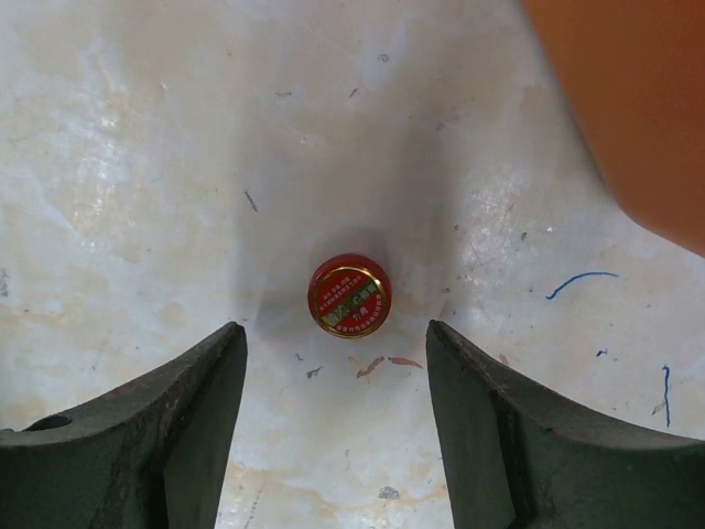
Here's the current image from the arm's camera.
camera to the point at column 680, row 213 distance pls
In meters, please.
It's about 0.102 meters away.
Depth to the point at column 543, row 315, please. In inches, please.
6.0 inches, roughly.
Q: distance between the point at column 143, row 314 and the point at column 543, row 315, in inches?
Straight line: 5.2 inches.
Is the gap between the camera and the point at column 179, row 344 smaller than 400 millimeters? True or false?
true
